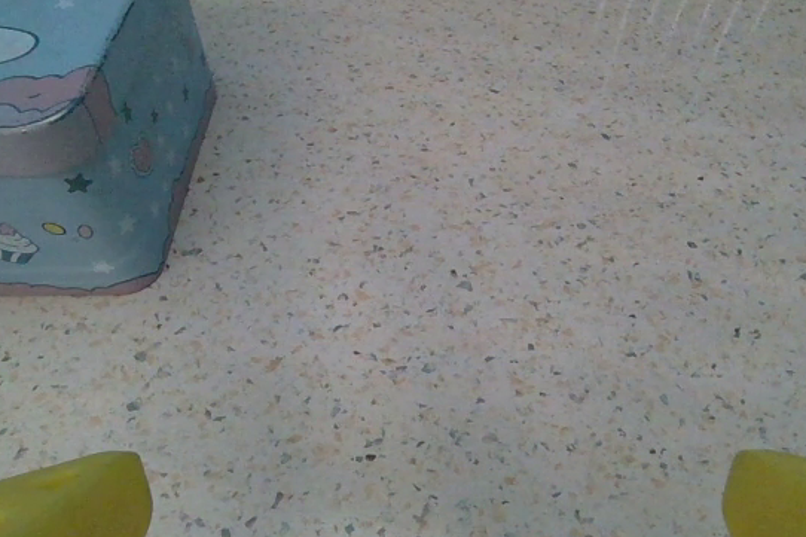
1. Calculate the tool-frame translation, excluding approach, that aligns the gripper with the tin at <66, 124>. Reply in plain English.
Go 95 mm to the left and 39 mm up.
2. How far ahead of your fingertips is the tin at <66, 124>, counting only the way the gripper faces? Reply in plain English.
Approximately 82 mm.
